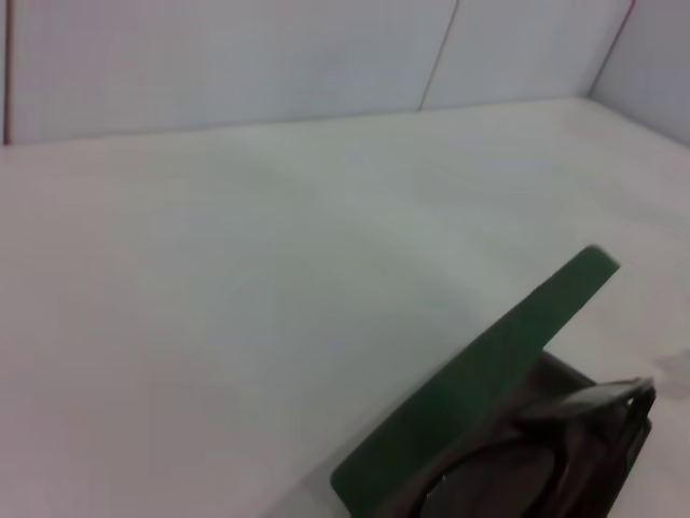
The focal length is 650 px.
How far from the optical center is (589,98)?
91.4 centimetres

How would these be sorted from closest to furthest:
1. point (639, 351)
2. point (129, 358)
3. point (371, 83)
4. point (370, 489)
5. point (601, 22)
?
point (370, 489) < point (129, 358) < point (639, 351) < point (371, 83) < point (601, 22)

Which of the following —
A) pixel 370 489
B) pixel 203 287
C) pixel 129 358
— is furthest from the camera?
pixel 203 287

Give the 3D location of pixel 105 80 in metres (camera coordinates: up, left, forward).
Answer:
(0.110, 0.141, 0.400)

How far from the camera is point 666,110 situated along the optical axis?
2.791ft

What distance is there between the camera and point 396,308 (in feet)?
1.166

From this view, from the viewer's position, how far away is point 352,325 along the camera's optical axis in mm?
331

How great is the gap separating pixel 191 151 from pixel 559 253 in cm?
26.7

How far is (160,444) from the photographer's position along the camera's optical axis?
0.787 ft

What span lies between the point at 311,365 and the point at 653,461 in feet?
0.541

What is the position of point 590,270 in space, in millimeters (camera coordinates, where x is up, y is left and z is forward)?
(-3, -104, 273)

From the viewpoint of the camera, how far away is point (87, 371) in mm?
260

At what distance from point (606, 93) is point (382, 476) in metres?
0.841

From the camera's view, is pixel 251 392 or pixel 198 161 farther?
pixel 198 161

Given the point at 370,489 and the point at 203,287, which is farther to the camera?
the point at 203,287

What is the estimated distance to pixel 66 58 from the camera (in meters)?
0.376

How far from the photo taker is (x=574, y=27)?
77.6 cm

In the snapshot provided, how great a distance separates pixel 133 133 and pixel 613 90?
2.279ft

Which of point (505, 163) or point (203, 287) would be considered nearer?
point (203, 287)

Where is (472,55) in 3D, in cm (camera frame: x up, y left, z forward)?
(20.6, -13.4, 65.9)

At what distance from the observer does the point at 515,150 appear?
0.640 meters

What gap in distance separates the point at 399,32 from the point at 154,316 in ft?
1.211

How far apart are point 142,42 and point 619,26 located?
2.254ft
